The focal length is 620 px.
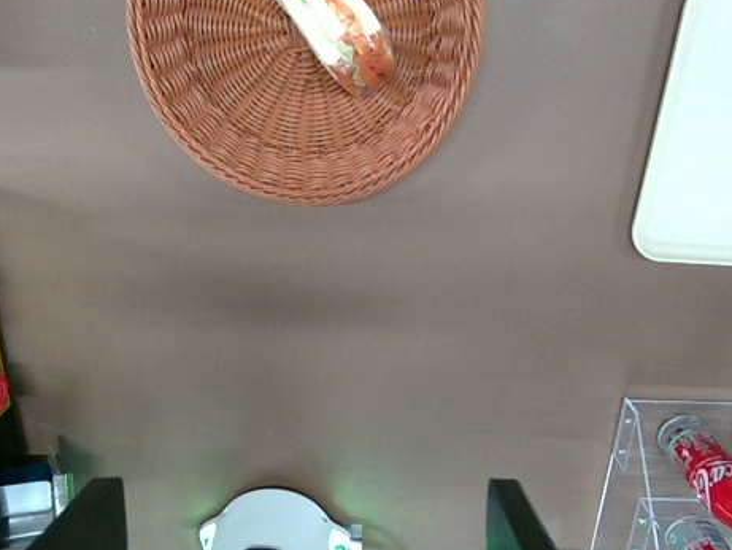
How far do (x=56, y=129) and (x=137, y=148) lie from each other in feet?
0.26

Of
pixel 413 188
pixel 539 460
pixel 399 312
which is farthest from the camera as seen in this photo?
pixel 539 460

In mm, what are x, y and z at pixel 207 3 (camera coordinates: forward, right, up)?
(543, -140, 238)

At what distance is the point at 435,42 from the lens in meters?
0.55

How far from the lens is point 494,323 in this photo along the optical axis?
659 mm

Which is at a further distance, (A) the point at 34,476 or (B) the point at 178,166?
(A) the point at 34,476

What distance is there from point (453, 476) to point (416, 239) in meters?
0.30

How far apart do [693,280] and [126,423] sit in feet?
2.12

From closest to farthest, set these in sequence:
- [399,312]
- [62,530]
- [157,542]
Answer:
[62,530] → [399,312] → [157,542]

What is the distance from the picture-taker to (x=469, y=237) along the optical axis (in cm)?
62.5

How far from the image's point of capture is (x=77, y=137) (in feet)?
1.96

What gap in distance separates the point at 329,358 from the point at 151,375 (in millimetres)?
204

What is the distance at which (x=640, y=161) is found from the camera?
596mm

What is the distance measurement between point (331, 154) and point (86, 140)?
0.24 meters

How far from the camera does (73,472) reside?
2.428ft

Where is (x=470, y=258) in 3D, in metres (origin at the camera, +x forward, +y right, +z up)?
(0.634, 0.107, 0.017)

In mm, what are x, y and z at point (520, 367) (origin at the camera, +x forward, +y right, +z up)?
(677, 169, -103)

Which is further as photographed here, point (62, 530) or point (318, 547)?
point (318, 547)

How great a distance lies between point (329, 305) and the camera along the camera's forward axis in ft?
2.15

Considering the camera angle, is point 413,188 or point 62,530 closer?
point 62,530

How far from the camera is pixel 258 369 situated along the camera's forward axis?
2.244 ft

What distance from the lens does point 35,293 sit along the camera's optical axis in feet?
2.15

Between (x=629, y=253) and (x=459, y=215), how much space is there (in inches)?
7.04
